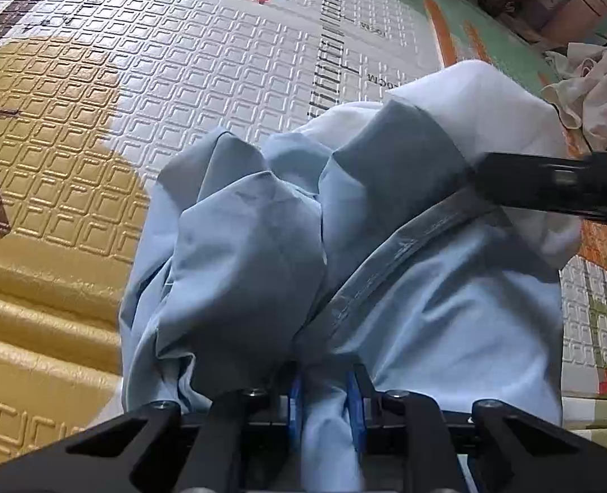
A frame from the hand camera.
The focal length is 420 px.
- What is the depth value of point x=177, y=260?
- 5.0 in
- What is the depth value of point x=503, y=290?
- 5.9 in
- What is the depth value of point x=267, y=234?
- 5.0 in
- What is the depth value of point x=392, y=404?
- 4.0 in
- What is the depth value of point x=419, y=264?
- 5.8 in
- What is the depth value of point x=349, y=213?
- 5.9 in
